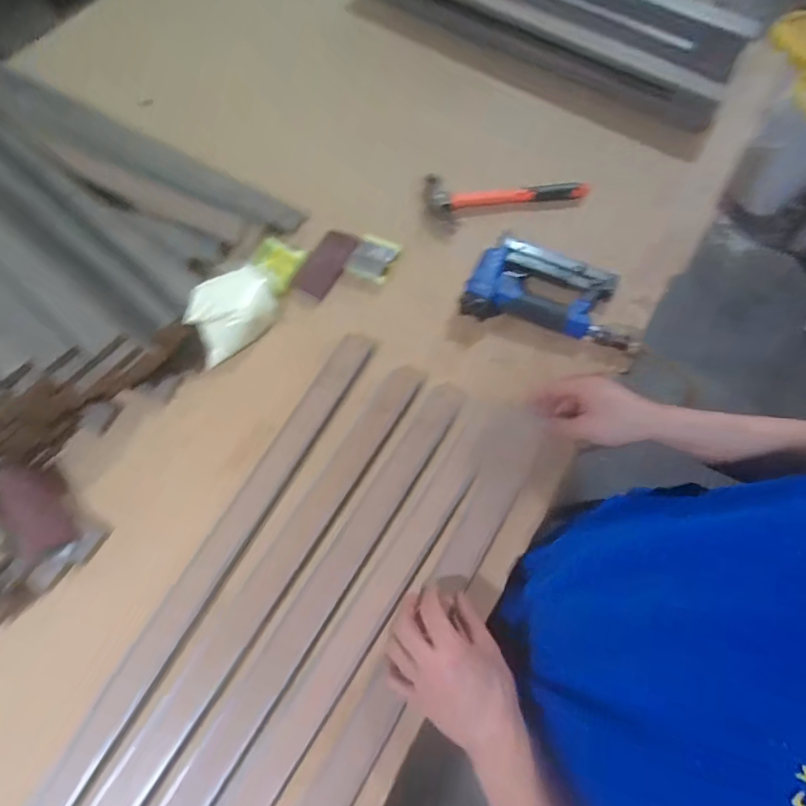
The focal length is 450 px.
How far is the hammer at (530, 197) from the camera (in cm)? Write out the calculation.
Opposite edges: (422, 189), (586, 197)
True size across the line of sight ≈ 25.6 cm
Size in the image = √((586 − 422)² + (197 − 189)²) = 164 px
Depth = focal length × true size ÷ size in the image = 450 × 25.6 ÷ 164 = 70.2 cm
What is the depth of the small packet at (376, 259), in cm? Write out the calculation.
Opposite edges: (384, 239), (360, 279)
True size across the line of sight ≈ 6.9 cm
Size in the image = √((384 − 360)² + (279 − 239)²) = 47 px
Depth = focal length × true size ÷ size in the image = 450 × 6.9 ÷ 47 = 66.1 cm
